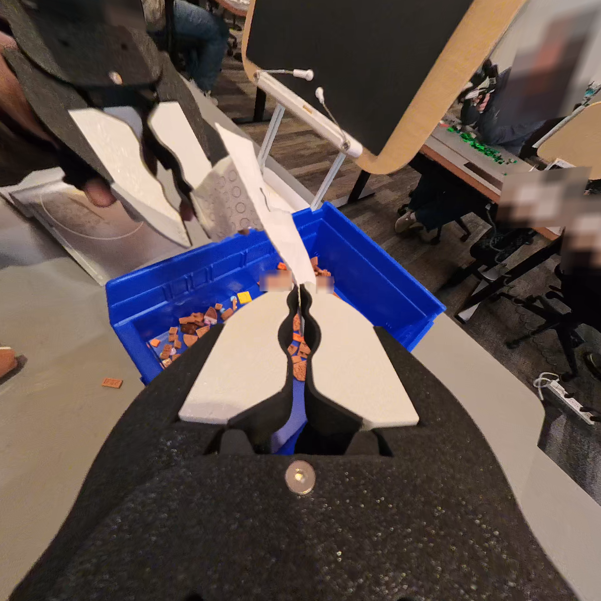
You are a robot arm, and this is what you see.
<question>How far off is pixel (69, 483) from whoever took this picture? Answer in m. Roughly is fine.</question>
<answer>0.21 meters</answer>
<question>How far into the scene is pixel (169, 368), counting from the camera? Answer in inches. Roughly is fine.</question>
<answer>3 inches</answer>
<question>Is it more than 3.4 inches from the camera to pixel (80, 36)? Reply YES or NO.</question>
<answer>YES</answer>
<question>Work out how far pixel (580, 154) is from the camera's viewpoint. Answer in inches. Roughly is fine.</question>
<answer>43 inches</answer>
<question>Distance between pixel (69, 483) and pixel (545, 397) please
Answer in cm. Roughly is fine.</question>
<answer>217 centimeters</answer>
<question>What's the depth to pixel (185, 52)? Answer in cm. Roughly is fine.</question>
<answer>194 centimeters</answer>
